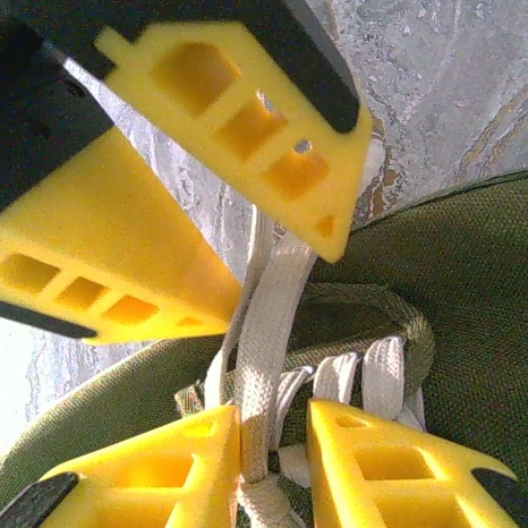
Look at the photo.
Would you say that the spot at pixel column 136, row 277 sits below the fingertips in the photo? no
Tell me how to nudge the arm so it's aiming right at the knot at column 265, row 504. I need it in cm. 0 left, 1 down
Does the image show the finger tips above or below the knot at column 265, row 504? above
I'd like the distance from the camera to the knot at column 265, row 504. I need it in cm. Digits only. 9
